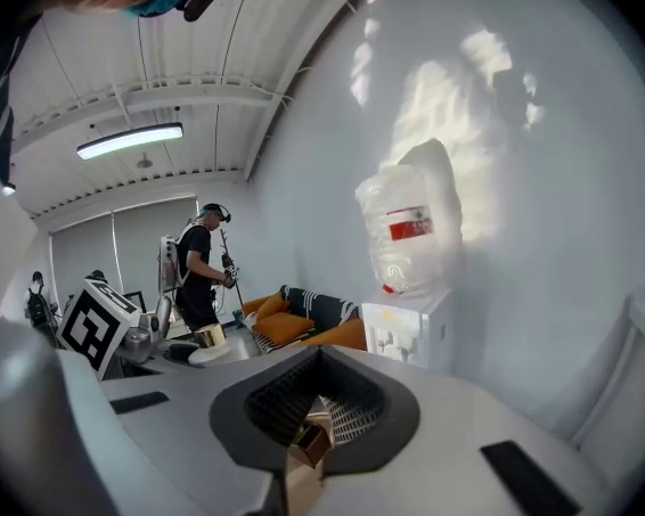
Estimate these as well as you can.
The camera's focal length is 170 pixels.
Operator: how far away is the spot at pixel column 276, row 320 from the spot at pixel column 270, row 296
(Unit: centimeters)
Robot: I get 72 cm.
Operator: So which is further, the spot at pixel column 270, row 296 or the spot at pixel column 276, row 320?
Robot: The spot at pixel column 270, row 296, it's more distant.
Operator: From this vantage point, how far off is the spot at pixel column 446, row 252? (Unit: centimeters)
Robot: 64 cm from the camera.
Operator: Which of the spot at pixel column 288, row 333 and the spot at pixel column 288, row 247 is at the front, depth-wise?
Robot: The spot at pixel column 288, row 333 is the nearer one.
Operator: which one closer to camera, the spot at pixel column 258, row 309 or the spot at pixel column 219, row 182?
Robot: Pretty sure it's the spot at pixel column 258, row 309.
